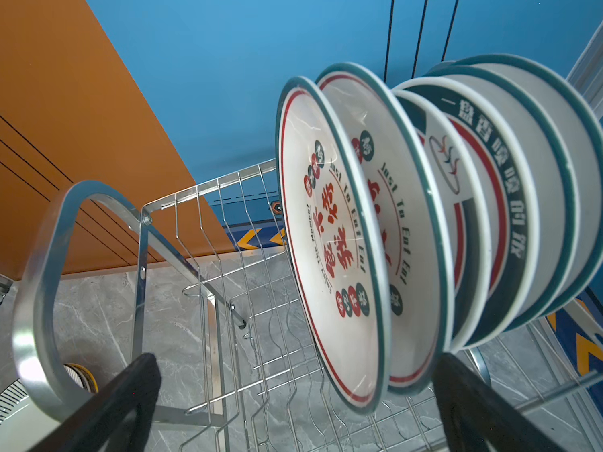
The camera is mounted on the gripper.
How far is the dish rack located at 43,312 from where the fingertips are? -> That's about 14.3 cm.
